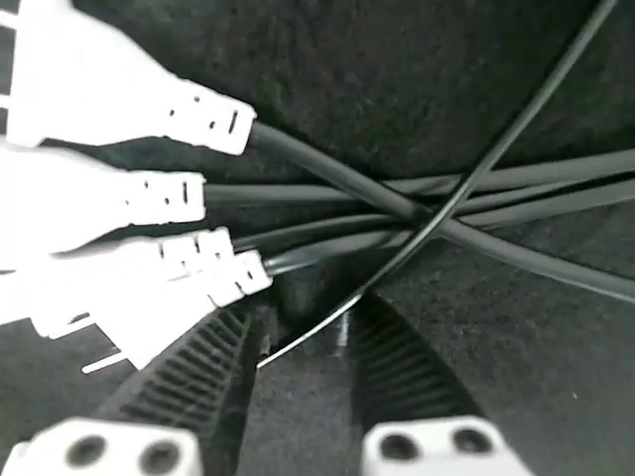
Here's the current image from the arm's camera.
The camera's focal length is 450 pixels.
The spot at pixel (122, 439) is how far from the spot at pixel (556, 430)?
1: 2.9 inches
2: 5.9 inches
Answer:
2
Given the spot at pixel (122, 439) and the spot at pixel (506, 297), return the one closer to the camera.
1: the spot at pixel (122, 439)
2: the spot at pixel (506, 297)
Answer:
1
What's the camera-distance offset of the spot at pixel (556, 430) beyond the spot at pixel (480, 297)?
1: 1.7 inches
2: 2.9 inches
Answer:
1
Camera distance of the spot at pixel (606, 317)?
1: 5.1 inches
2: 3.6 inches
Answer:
1
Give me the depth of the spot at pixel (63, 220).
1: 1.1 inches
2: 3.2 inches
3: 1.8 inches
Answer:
2
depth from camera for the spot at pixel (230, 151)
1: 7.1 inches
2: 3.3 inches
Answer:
2
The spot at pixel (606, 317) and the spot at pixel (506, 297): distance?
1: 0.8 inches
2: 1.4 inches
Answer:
2
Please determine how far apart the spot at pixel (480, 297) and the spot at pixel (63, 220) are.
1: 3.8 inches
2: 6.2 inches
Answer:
1
